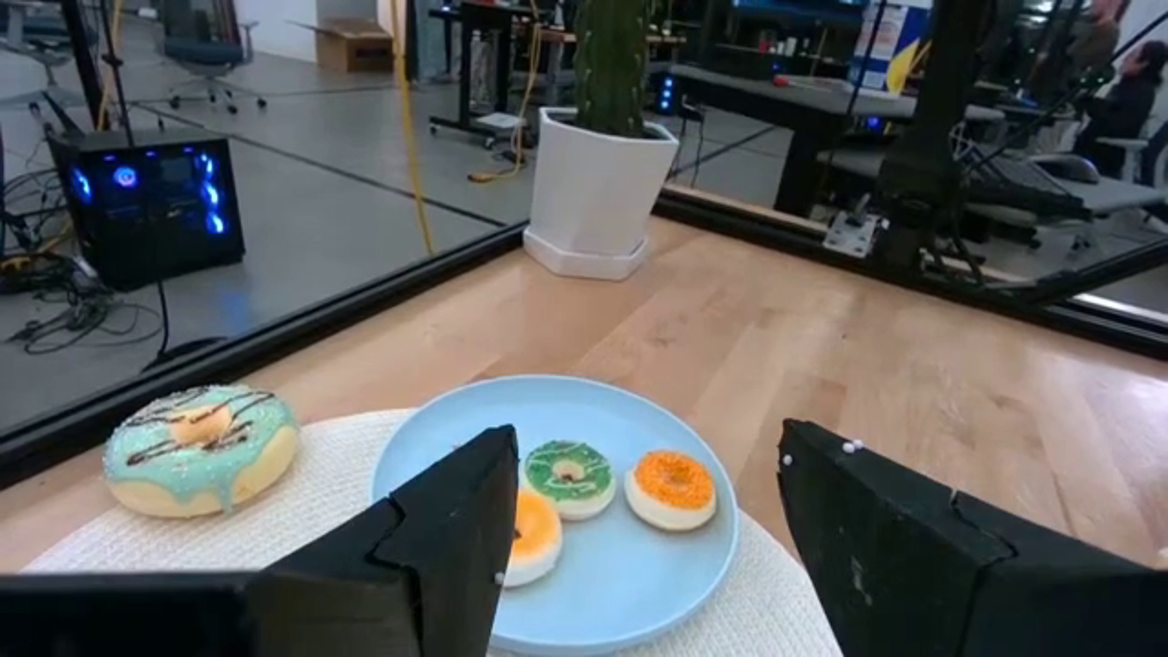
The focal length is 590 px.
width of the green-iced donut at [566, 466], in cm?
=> roughly 5.0 centimetres
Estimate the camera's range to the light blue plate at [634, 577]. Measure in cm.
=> roughly 28.5 centimetres
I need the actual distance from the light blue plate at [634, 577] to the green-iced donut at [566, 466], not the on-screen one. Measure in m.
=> roughly 0.068 metres
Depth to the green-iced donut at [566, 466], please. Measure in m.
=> roughly 0.321 metres
